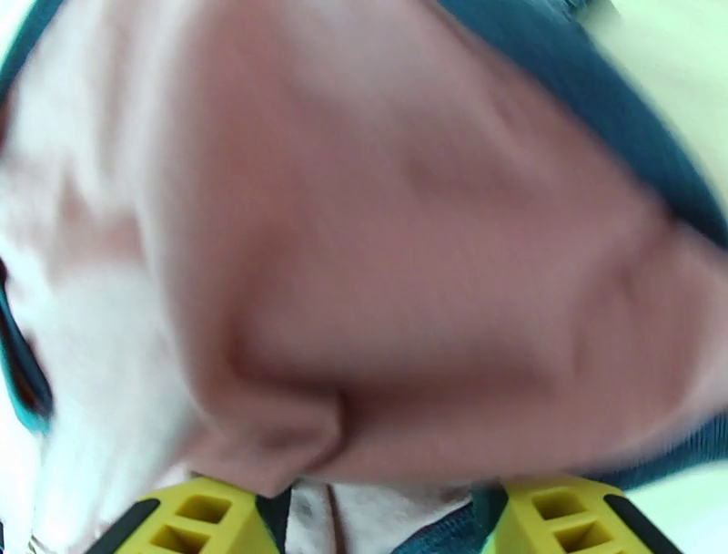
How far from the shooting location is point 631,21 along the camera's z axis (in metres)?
0.06

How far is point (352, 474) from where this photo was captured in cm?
7.1

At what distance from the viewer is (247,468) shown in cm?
7.0

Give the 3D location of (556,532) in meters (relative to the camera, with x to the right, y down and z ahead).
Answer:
(0.034, 0.046, 0.054)

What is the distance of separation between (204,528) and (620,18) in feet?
0.48

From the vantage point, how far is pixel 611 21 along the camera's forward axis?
5.9cm

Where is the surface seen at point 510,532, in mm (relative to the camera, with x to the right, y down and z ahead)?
(27, 50, 62)

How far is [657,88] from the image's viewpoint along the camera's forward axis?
0.06 m

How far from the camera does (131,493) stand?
107 millimetres

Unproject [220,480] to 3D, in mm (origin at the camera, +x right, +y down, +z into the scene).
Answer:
(-35, 43, 72)

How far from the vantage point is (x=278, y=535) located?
0.260 ft

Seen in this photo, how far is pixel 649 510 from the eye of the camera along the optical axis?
9.1 cm

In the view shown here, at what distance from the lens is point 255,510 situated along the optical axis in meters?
0.07
